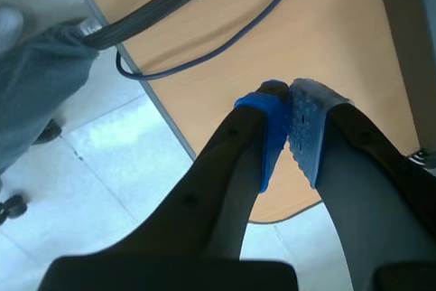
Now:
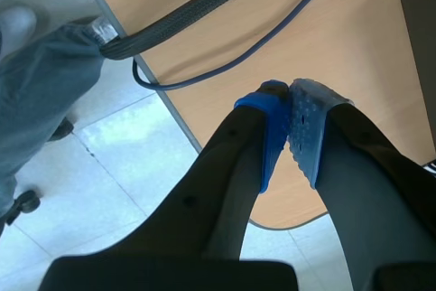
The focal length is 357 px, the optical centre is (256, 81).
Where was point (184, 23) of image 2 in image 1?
[165, 10]
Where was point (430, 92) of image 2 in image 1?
[411, 81]
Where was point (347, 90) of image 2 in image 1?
[329, 81]
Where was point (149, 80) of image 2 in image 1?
[132, 71]
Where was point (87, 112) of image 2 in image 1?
[75, 115]
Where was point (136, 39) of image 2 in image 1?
[118, 27]
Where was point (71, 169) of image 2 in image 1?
[59, 173]
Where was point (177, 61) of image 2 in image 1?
[159, 50]
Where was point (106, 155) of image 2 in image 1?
[95, 159]
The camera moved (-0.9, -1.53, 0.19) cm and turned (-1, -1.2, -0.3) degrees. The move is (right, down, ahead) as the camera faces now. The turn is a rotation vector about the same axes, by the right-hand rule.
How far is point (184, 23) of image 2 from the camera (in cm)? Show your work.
In image 1: (165, 10)
Lens distortion: small
Corrected for the turn = (165, 10) rotated by (1, 1.2, 0.3) degrees = (173, 3)
Shift in y = 3 - 23 = -20 px
Pixels from centre = 3 - 81 = -78 px
Depth = (focal length * move down - pixels from centre * move ahead) / shift = (357 * (-1.53) - (-78) * 0.19) / (-20) = (-546.21 - (-14.82)) / (-20) = -531.39 / (-20) = 26.6 cm
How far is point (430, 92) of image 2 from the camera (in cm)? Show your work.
In image 1: (411, 81)
Lens distortion: small
Corrected for the turn = (411, 81) rotated by (1, 1.2, 0.3) degrees = (420, 76)
Shift in y = 76 - 92 = -16 px
Pixels from centre = 76 - 81 = -5 px
Depth = (focal length * move down - pixels from centre * move ahead) / shift = (357 * (-1.53) - (-5) * 0.19) / (-16) = (-546.21 - (-0.95)) / (-16) = -545.26 / (-16) = 34.1 cm
